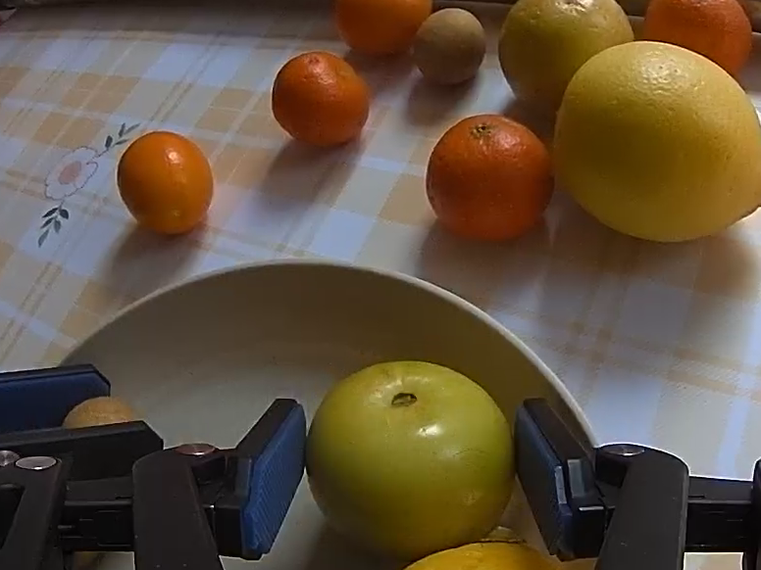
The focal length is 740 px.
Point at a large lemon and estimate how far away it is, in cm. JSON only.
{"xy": [659, 142], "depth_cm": 17.8}
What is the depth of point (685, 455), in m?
0.173
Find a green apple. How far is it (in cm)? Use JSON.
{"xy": [408, 448], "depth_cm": 13.6}
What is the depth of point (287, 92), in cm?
25.4
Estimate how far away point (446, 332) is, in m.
0.186
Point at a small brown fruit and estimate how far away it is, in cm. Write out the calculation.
Location: (446, 49)
Edge pixels: (449, 8), (449, 84)
Span in the image = 84 - 8 = 76 px
Actual span ≈ 2.9 cm
Distance from the camera = focal length · actual span / span in the image = 740 · 2.9 / 76 = 28.2 cm
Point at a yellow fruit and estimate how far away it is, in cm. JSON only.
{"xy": [561, 23], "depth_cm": 21.8}
